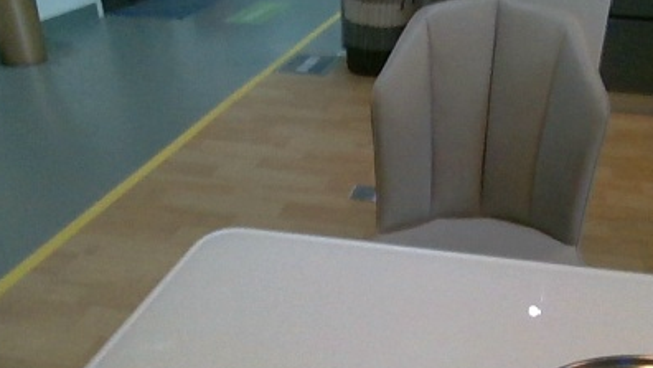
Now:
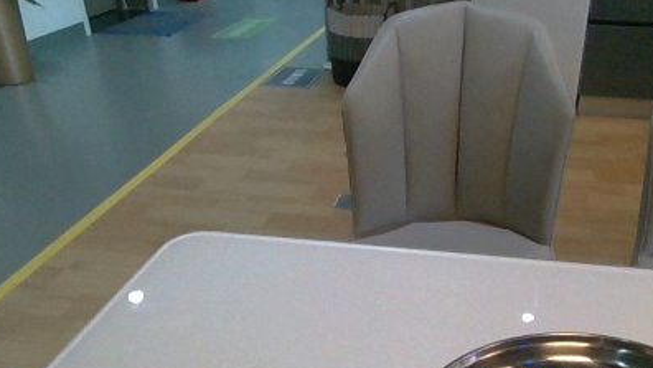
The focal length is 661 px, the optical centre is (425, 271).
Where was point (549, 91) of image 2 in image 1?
[583, 90]
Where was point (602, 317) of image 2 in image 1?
[652, 328]
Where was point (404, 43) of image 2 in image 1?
[435, 37]
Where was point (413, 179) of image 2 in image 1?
[438, 174]
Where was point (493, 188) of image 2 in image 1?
[520, 186]
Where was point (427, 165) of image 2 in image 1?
[454, 161]
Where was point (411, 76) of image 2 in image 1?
[441, 70]
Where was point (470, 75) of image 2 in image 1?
[501, 70]
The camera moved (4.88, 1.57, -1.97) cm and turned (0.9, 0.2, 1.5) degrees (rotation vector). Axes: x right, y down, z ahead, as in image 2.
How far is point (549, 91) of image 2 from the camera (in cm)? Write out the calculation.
In image 1: (583, 90)
Lens distortion: small
Corrected for the turn = (583, 90) rotated by (-0.9, -0.2, -1.5) degrees = (575, 97)
Disparity in x = 575 - 549 = 26 px
Pixels from centre = 575 - 425 = 150 px
Depth = (focal length · move right - pixels from centre · move ahead) / disparity = (661 · 4.88 - 150 · (-1.97)) / 26 = (3225.68 - (-295.5)) / 26 = 3521.18 / 26 = 135.4 cm
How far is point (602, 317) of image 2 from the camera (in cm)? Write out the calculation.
In image 1: (652, 328)
Lens distortion: small
Corrected for the turn = (652, 328) rotated by (-0.9, -0.2, -1.5) degrees = (651, 332)
Disparity in x = 651 - 602 = 49 px
Pixels from centre = 651 - 425 = 226 px
Depth = (focal length · move right - pixels from centre · move ahead) / disparity = (661 · 4.88 - 226 · (-1.97)) / 49 = (3225.68 - (-445.22)) / 49 = 3670.9 / 49 = 74.9 cm
